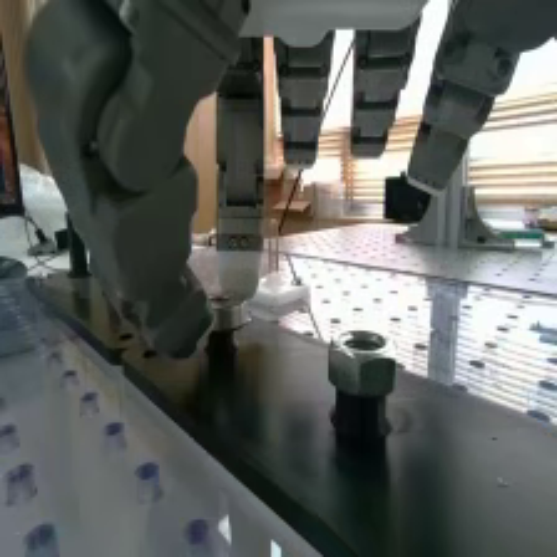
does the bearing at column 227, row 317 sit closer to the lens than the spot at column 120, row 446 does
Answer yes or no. No
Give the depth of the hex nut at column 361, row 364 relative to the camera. I'd say 9.1 centimeters.
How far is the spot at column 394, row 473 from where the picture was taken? About 8.2 centimeters.
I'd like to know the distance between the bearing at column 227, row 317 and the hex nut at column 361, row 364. My estimate is 6.5 centimeters.
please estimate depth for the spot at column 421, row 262 It's roughly 35.7 centimeters from the lens.
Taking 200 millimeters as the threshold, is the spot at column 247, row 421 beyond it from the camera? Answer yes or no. No
